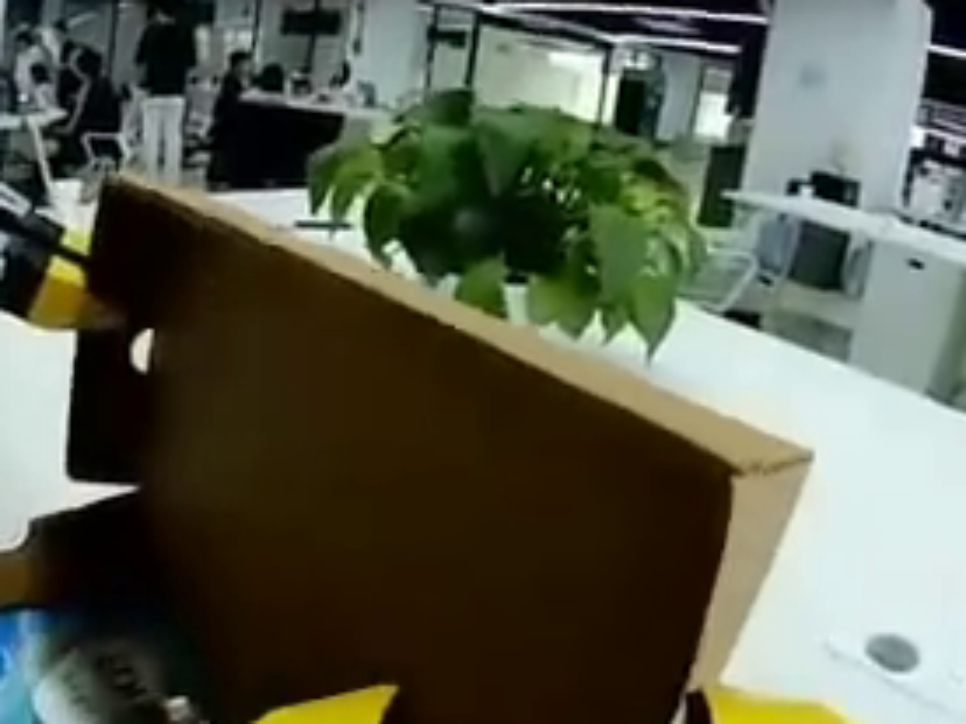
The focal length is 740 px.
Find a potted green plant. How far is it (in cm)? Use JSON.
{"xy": [544, 201], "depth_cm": 60.3}
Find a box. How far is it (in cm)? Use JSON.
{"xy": [393, 487], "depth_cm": 18.7}
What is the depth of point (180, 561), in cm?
30.1
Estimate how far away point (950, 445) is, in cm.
77.1
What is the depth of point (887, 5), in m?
4.590
